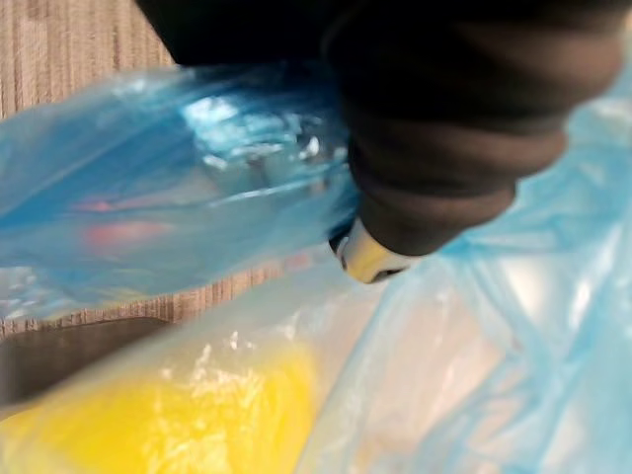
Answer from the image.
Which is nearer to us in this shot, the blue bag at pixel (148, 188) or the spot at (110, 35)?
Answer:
The blue bag at pixel (148, 188) is closer.
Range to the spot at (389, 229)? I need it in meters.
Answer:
About 0.103 meters from the camera.
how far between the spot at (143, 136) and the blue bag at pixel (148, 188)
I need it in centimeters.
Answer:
The distance is about 3.3 centimeters.
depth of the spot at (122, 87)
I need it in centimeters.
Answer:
Looks like 9.0 centimeters.
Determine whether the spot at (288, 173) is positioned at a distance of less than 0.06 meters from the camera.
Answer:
No.
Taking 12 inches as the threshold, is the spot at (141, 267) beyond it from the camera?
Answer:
No.
